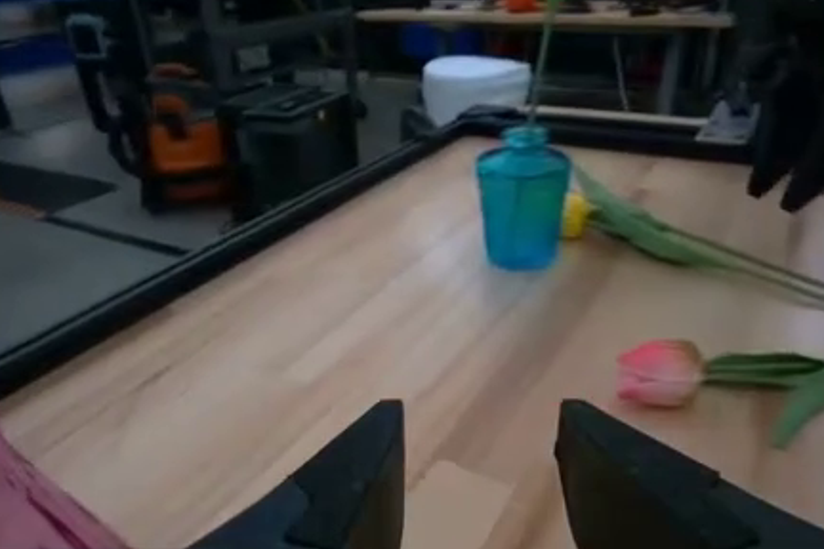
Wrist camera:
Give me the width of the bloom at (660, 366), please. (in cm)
4.2 cm.

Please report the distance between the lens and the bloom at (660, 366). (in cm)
32.4 cm.

